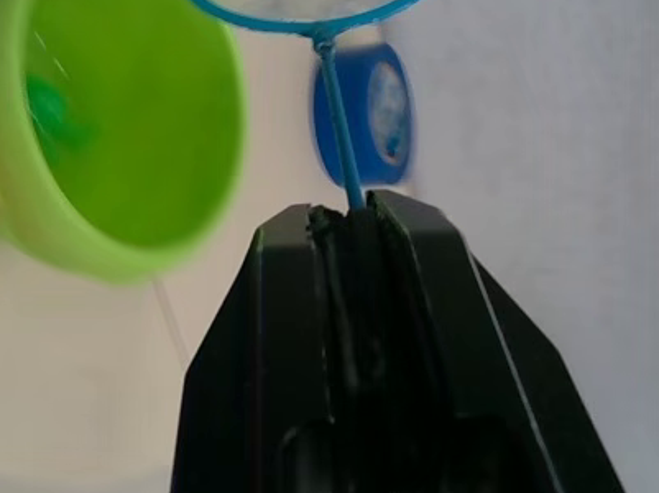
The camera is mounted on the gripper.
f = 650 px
Guess how far the green toy fish located at (46,114) is from the lens.
a. 0.227 m b. 0.106 m
=> a
Let me know the depth of point (368,66).
a. 0.526 m b. 0.276 m
=> a
point (362,66) or point (354,263) nearer to camera
a. point (362,66) b. point (354,263)
=> b
So how much further back is point (579,160) than point (488,339), then?
a. 0.617 m b. 0.354 m
=> a
what depth is point (23,28) at
a. 0.162 m b. 0.075 m
=> a
From where this photo was taken, how far away is point (239,281)?
a. 0.156 m b. 0.071 m
=> b
distance from the green toy fish located at (46,114) to point (239,281)?
a. 0.092 m b. 0.190 m
=> b
Calculate the distance from point (488,339) to point (362,66).
a. 0.775 m b. 1.956 m c. 1.231 m d. 0.488 m
=> d
